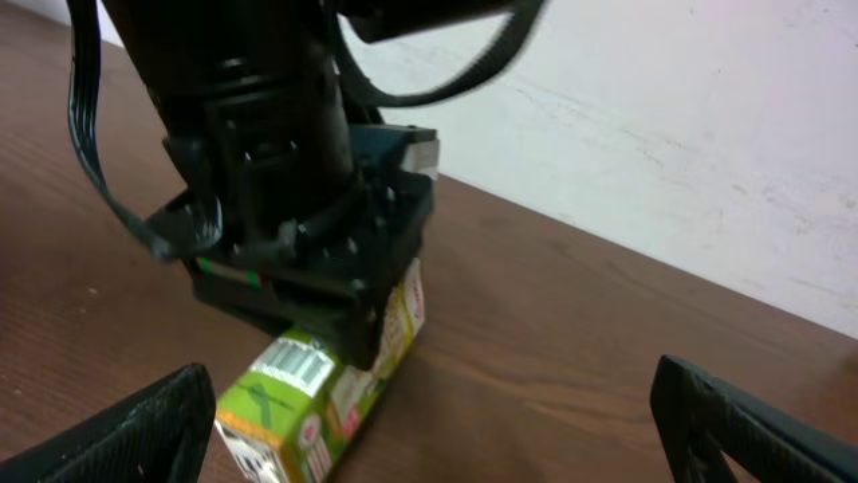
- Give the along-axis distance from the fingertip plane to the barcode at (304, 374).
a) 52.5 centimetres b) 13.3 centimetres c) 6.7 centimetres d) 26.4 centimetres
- c) 6.7 centimetres
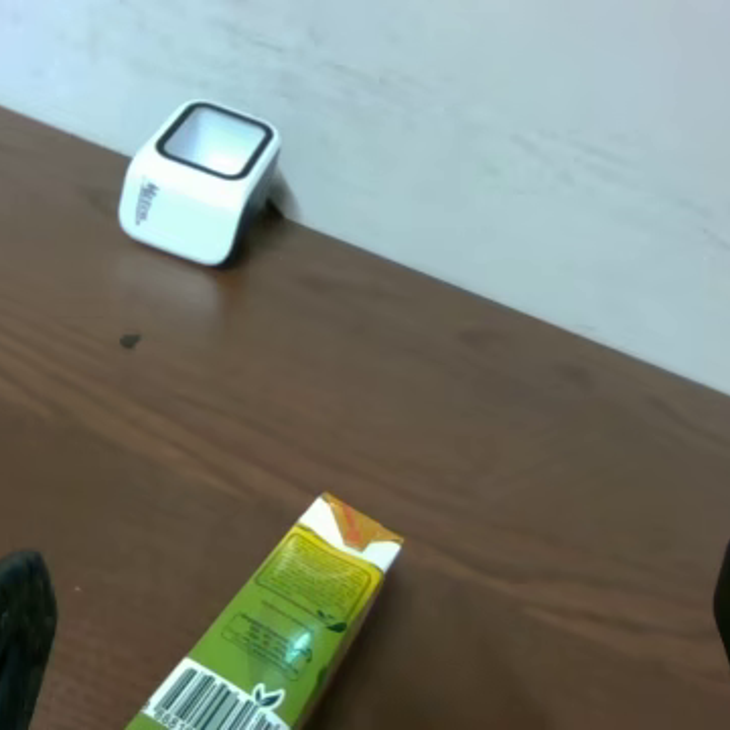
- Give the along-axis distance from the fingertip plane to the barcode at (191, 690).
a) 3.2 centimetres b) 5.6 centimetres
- b) 5.6 centimetres
